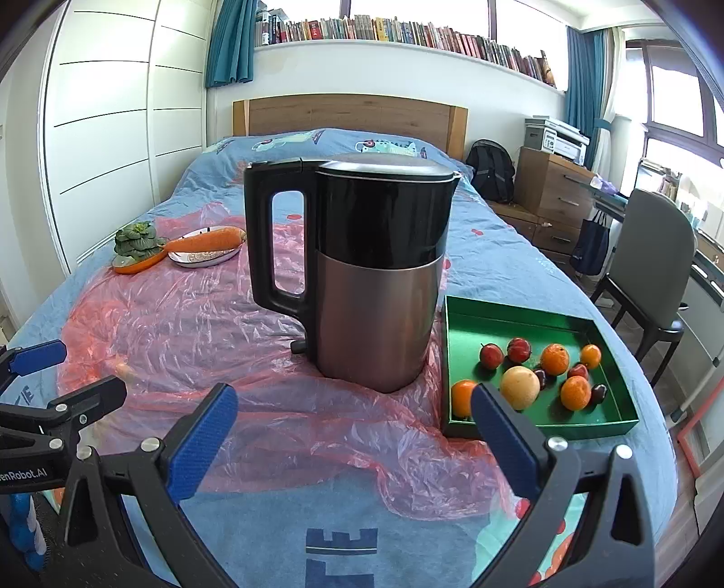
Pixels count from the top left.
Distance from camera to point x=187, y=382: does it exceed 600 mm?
Nope
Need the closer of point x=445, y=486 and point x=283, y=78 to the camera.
That would be point x=445, y=486.
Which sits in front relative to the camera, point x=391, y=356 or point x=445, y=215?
Point x=445, y=215 is the nearer one.
